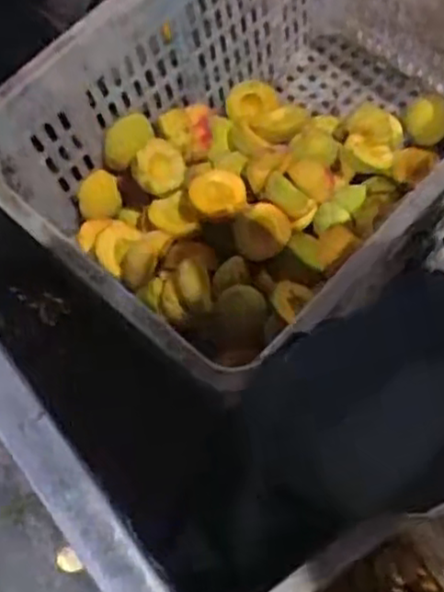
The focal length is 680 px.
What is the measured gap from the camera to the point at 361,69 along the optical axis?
39.69 inches

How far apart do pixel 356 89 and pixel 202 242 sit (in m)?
0.40

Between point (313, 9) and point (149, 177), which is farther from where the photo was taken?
point (313, 9)

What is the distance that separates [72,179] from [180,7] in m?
0.23

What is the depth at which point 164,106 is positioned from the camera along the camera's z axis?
82.8cm

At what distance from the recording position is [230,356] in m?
0.73

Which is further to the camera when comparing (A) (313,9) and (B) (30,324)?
(A) (313,9)

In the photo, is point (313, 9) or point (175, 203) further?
point (313, 9)

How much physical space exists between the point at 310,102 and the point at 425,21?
193 mm

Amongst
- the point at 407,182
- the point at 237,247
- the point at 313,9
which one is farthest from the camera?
the point at 313,9

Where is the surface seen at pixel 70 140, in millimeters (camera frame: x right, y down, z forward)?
(-157, -163, 737)

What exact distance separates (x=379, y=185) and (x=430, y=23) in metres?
0.22

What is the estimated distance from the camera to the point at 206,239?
2.464ft

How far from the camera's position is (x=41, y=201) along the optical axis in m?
0.78

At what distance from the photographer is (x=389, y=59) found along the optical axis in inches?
39.22

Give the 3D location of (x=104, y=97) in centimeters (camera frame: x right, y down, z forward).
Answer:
(-12.2, -20.9, 74.0)

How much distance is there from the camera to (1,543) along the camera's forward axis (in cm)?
35.7

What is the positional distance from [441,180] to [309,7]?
0.53 metres

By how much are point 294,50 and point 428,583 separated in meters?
0.74

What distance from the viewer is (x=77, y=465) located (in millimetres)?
316

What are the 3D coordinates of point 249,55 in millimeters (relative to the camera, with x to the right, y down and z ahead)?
(39, -327, 936)

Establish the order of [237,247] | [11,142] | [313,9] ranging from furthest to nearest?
[313,9]
[237,247]
[11,142]

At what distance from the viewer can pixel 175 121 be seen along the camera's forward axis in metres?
0.79
